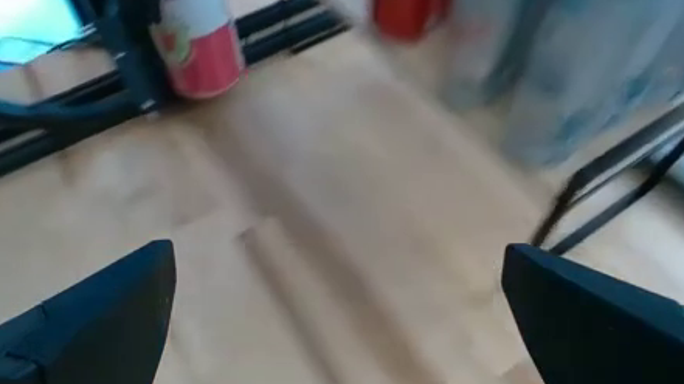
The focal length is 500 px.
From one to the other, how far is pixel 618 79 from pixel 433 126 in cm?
29.1

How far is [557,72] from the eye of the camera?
0.314 m

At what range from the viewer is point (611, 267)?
19.78 inches

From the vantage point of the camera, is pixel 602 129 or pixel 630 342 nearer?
pixel 630 342

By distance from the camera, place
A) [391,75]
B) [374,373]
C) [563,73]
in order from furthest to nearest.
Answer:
[391,75]
[374,373]
[563,73]

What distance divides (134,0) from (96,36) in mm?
403

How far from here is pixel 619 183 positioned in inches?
21.90

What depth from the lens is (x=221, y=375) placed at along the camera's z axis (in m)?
0.439

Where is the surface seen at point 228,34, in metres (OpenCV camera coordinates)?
(-0.094, -0.131, 0.408)

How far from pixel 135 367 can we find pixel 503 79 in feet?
1.196

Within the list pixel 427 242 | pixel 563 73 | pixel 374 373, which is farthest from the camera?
pixel 427 242

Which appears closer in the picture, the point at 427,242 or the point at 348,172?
the point at 427,242

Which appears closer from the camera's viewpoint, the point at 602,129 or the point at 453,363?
the point at 602,129

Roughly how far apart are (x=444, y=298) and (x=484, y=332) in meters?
0.045

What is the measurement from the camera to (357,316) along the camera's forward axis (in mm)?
471

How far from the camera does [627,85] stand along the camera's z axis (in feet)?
1.178

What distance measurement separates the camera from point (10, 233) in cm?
51.5

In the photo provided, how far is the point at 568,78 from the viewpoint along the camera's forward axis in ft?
1.021

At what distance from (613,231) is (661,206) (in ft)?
0.211

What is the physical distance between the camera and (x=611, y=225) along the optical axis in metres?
0.527

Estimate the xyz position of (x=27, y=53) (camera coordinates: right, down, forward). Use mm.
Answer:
(-1268, -558, 1904)

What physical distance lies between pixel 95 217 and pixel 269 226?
0.628 feet

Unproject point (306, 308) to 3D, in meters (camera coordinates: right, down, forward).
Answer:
(-0.034, 0.110, 0.475)
